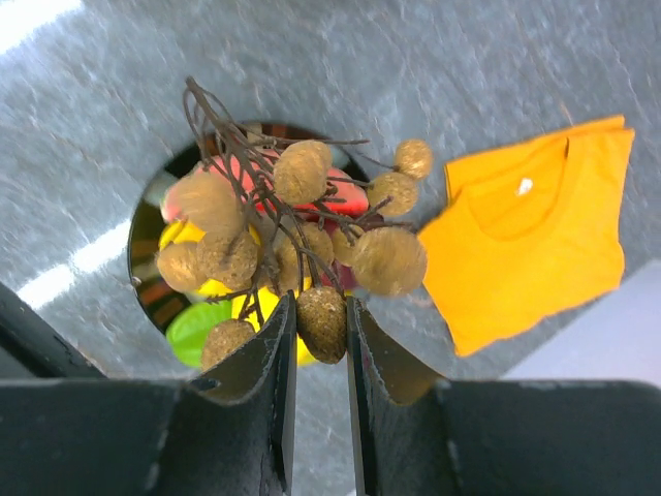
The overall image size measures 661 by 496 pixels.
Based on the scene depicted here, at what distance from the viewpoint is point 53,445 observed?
3.7 cm

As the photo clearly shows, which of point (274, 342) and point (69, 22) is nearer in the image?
point (274, 342)

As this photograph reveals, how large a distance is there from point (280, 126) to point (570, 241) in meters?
0.376

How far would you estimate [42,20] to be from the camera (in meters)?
0.275

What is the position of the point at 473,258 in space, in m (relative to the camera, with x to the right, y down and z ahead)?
(0.157, 0.011, 0.437)

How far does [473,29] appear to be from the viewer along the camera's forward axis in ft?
1.235

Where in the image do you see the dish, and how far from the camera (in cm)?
(143, 253), 31.8 cm

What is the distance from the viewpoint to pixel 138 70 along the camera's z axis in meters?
0.302

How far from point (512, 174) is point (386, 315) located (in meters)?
0.203

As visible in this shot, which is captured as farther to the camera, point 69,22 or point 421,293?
point 421,293

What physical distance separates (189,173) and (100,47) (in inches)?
4.21

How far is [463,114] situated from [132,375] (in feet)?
1.330

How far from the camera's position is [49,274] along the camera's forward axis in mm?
324

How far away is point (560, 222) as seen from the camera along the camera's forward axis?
0.468m

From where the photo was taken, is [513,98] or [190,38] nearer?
[190,38]

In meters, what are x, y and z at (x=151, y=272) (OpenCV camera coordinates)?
(-0.144, 0.019, 0.327)

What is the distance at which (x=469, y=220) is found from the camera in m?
0.413

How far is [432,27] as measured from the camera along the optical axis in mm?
363
